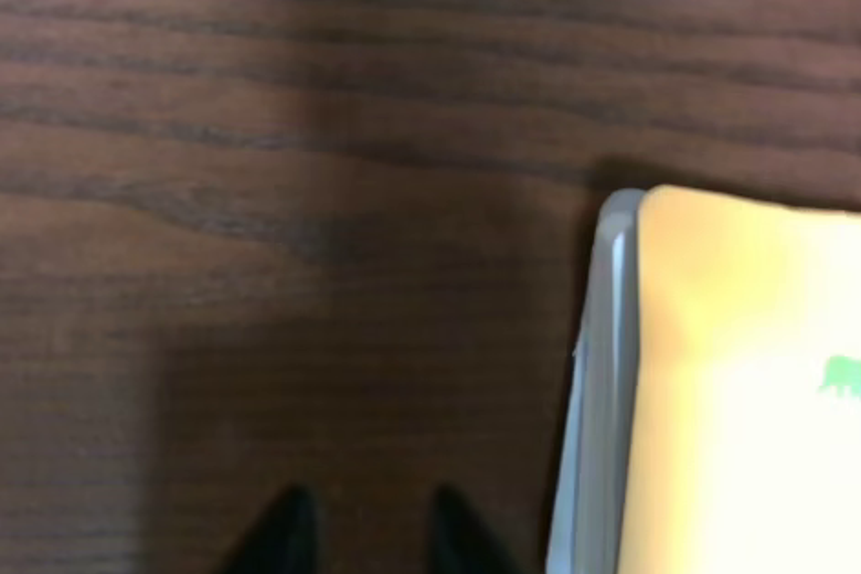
The arm's lateral step to align the jaws with the small yellow spiral-bound notebook is 71 millimeters to the right.
